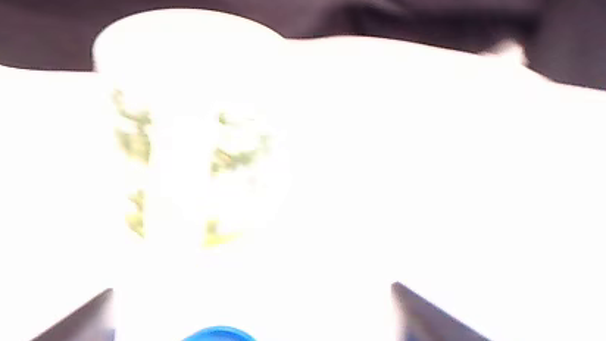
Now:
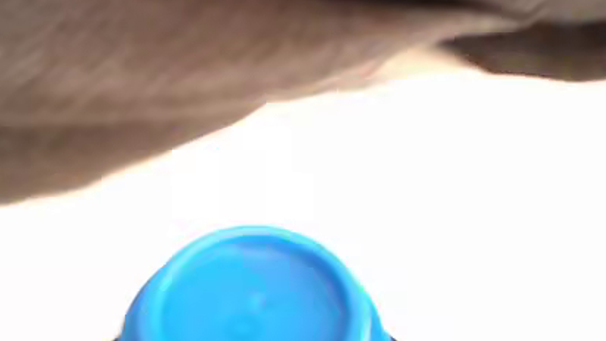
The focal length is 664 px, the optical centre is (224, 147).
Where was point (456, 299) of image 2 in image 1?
[354, 115]
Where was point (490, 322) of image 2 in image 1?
[373, 124]
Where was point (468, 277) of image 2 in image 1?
[363, 107]
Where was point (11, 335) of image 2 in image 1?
[81, 116]
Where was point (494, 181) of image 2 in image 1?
[388, 73]
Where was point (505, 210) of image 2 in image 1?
[392, 84]
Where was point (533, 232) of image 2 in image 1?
[408, 93]
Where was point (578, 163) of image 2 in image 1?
[444, 69]
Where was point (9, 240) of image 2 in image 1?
[81, 81]
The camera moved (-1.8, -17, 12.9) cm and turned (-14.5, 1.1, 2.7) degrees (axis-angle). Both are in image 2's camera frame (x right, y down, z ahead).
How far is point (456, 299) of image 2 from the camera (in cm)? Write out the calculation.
Same point in image 1: (354, 115)
Lens distortion: small
With the camera's turn undone = (354, 115) rotated by (14.5, -1.1, -2.7) degrees = (341, -65)
Parallax in y = -65 - 299 = -364 px
Pixels from centre = -65 - 147 = -212 px
Depth = (focal length · move down - pixels from centre · move ahead) / parallax = (664 · (-17) - (-212) · 12.9) / (-364) = (-11288 - (-2734.8)) / (-364) = -8553.2 / (-364) = 23.5 cm
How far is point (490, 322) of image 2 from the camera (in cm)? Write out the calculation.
Same point in image 1: (373, 124)
Lens distortion: small
With the camera's turn undone = (373, 124) rotated by (14.5, -1.1, -2.7) degrees = (360, -56)
Parallax in y = -56 - 322 = -378 px
Pixels from centre = -56 - 147 = -203 px
Depth = (focal length · move down - pixels from centre · move ahead) / parallax = (664 · (-17) - (-203) · 12.9) / (-378) = (-11288 - (-2618.7)) / (-378) = -8669.3 / (-378) = 22.9 cm
